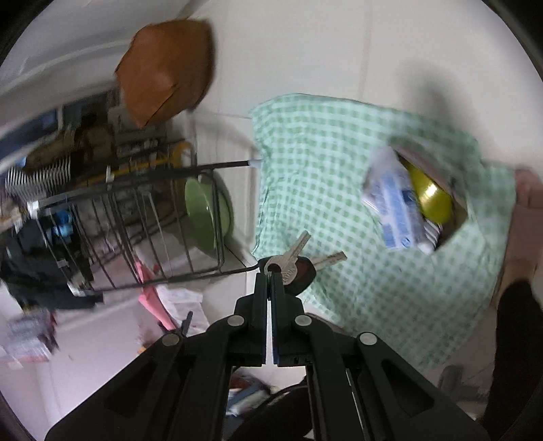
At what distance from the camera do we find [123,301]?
2579 millimetres

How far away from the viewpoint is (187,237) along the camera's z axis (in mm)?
936

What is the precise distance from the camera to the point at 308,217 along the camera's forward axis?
0.540 meters

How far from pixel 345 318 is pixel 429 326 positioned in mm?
254

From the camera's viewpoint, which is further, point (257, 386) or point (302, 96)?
point (257, 386)

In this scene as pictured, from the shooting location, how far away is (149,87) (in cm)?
55.9

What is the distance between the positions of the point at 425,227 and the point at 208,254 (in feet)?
2.512

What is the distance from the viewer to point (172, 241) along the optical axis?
86.7 cm

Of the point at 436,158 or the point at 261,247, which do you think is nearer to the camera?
the point at 436,158

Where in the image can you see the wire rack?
[135,231]

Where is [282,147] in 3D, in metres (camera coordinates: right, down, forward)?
(0.040, -0.210, 0.515)

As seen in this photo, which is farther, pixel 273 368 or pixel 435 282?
pixel 273 368

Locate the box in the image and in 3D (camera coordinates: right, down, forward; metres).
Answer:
(407, 207), at (0.165, -0.025, 0.204)

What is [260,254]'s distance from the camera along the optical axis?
75.3 centimetres

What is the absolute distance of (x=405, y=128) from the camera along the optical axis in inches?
10.73

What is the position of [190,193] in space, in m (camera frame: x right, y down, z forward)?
(-0.376, -0.175, 0.975)

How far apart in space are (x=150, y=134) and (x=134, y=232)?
2.827 ft

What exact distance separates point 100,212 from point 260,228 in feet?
2.612

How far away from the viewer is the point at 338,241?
1.602 feet
